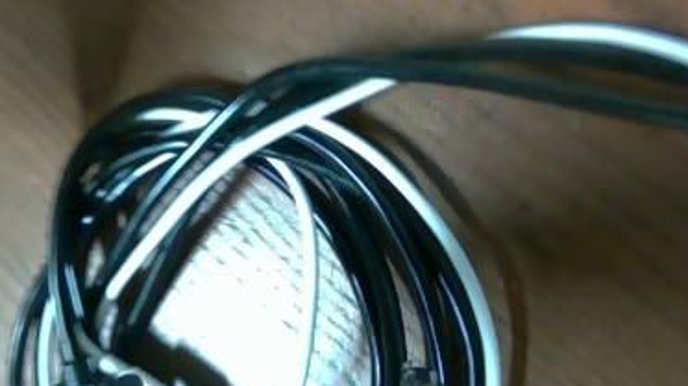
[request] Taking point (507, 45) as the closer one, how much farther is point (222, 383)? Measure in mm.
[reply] 21 mm
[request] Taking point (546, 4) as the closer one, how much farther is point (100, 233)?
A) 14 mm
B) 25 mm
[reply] B
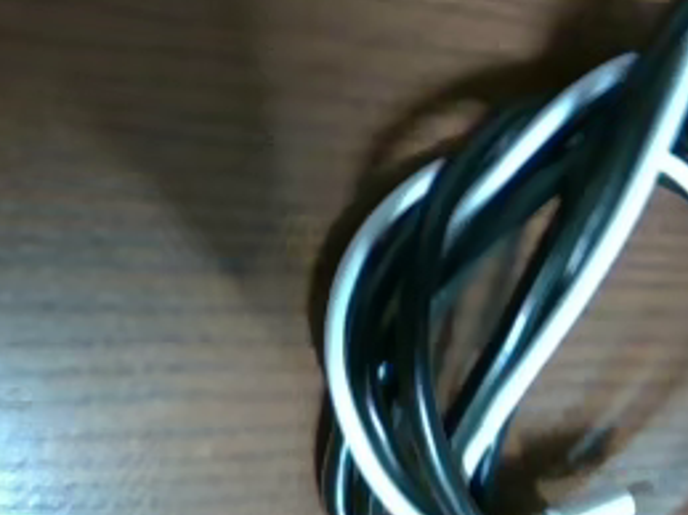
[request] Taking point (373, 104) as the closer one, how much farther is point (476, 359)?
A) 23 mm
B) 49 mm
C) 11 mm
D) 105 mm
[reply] A
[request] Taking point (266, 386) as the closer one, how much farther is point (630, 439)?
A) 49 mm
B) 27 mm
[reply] A
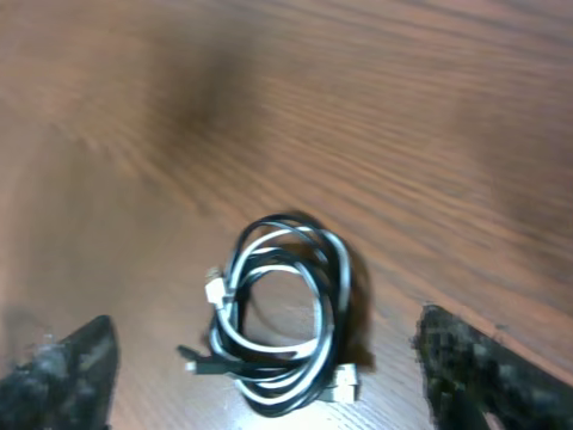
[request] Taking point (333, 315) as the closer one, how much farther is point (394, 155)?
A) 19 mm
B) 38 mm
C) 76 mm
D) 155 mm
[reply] B
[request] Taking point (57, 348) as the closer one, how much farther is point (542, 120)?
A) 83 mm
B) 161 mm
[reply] B
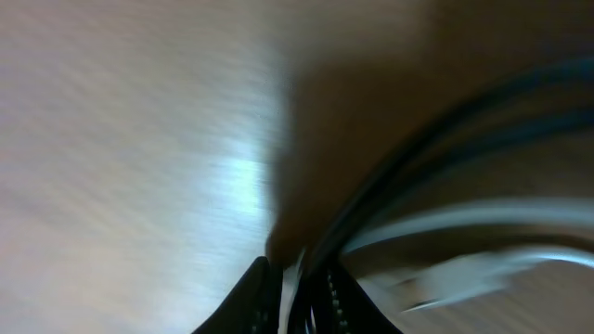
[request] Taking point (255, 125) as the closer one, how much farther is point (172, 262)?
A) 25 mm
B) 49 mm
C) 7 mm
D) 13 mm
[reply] A
